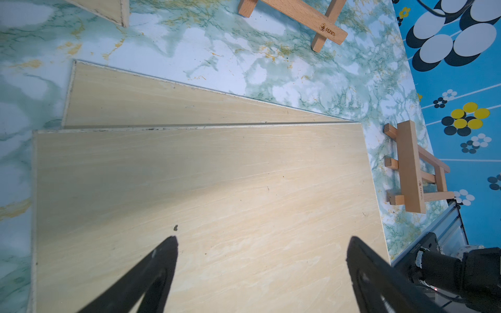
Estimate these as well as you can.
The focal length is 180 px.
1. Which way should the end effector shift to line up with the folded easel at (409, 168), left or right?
Right.
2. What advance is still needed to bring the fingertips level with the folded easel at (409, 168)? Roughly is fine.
Around 10 in.
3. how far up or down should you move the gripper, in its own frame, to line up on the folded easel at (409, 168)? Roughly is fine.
Down: 5 in.
